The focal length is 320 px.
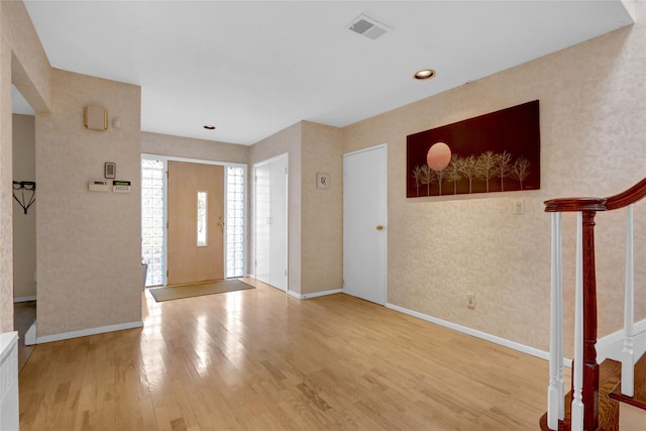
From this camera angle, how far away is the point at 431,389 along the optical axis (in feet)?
7.10

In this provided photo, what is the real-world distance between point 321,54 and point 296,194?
220cm

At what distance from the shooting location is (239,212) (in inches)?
233

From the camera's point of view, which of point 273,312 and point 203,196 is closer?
point 273,312

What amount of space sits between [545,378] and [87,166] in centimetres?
417

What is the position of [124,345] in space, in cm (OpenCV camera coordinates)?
(-174, 114, 284)

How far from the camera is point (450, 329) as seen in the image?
129 inches

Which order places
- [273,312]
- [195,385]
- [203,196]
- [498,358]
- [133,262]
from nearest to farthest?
1. [195,385]
2. [498,358]
3. [133,262]
4. [273,312]
5. [203,196]

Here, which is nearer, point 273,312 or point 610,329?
point 610,329

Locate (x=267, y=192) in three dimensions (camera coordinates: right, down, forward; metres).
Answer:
(-0.91, -0.39, 5.38)

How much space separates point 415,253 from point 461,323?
0.86 m

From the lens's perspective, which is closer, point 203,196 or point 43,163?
point 43,163

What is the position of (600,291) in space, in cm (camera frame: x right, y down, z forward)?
(197, 54, 230)

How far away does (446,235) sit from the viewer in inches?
132

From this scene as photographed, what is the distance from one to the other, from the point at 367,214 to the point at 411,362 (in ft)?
7.04

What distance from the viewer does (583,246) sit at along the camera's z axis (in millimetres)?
1317

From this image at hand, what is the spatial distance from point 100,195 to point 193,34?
180 cm

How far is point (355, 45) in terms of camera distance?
2.51m

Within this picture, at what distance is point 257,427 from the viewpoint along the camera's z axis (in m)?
1.77

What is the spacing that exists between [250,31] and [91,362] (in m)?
2.78

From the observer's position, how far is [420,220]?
361 cm

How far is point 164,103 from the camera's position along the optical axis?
3777 millimetres

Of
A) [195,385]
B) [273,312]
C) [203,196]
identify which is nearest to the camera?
[195,385]
